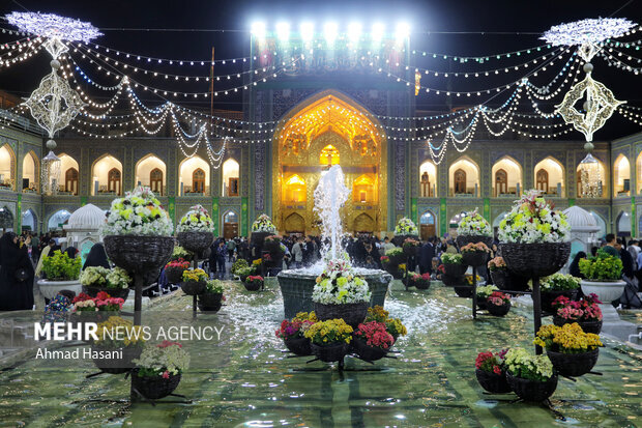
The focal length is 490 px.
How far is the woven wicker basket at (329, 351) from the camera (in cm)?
496.1
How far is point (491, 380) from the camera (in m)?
4.398
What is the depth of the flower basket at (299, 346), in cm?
550.0
